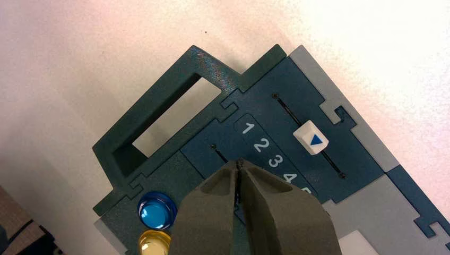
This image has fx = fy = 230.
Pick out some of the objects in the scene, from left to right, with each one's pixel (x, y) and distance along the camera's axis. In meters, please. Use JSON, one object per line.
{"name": "blue push button", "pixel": [156, 210], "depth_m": 0.174}
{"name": "blue push button", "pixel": [316, 140], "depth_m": 0.136}

